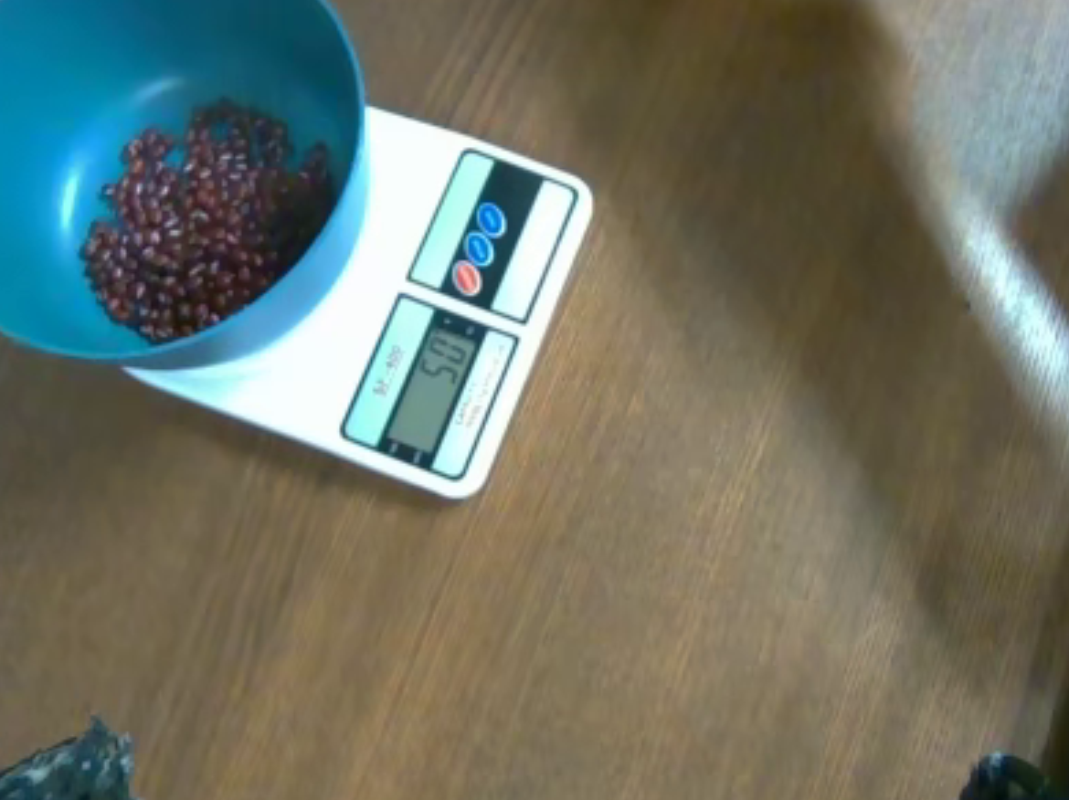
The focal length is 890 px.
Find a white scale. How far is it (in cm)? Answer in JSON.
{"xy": [387, 382], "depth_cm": 37.5}
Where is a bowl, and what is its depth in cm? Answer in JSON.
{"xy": [83, 64], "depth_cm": 36.1}
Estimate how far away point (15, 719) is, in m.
0.377
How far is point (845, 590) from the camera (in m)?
0.364
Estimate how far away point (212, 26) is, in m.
0.363
